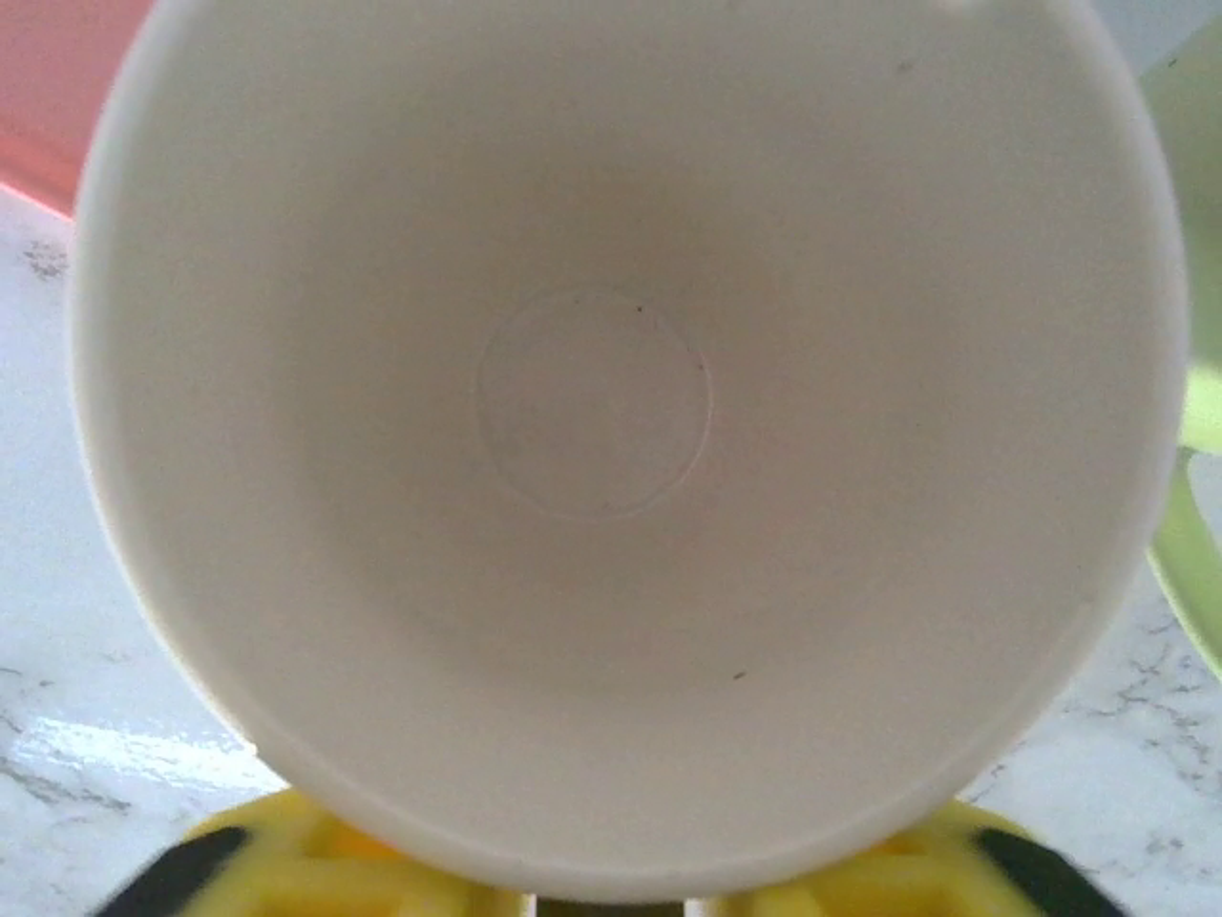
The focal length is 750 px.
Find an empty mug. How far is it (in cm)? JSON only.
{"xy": [594, 402], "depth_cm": 14.5}
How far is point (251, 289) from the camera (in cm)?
6.7
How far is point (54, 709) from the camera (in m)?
0.154
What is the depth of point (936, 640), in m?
0.064
